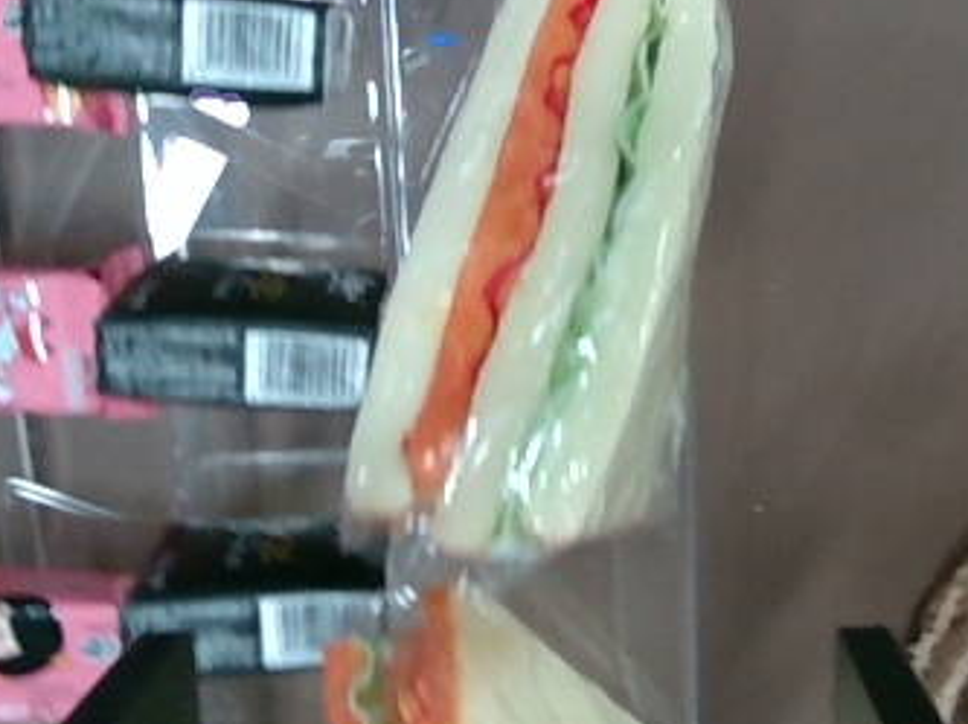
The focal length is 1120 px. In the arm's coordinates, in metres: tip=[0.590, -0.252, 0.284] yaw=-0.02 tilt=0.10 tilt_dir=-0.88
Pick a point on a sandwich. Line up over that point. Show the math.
Sandwich: at (542, 242)
Spot straight below the gripper: (526, 498)
Gap right in the image ≈ 0.005 m
Gap up in the image ≈ 0.042 m
Image right, in the arm's axes = (cos(yaw), sin(yaw)) = (cos(-0.02), sin(-0.02)) = (1.000, -0.020)
Image up, in the arm's axes = (-sin(yaw), cos(yaw)) = (0.020, 1.000)
Move = gap right × image right + gap up × image up = 0.005 × (1.000, -0.020) + 0.042 × (0.020, 1.000) = (0.006, 0.042) m
Goal = tip + move = (0.590, -0.252) + (0.006, 0.042) = (0.596, -0.210) m
Length of the move = √(0.006² + 0.042²) = 0.042 m
Lined up before the move (within 0.02 m)? 0.042 ≥ 0.02, so no
